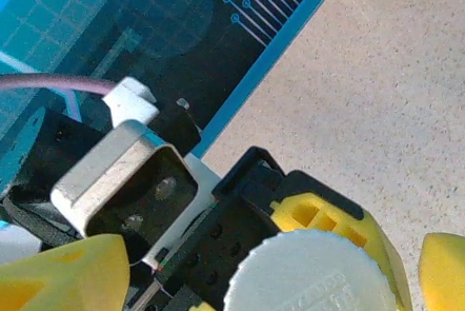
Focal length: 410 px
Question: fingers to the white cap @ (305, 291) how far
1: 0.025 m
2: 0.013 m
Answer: 2

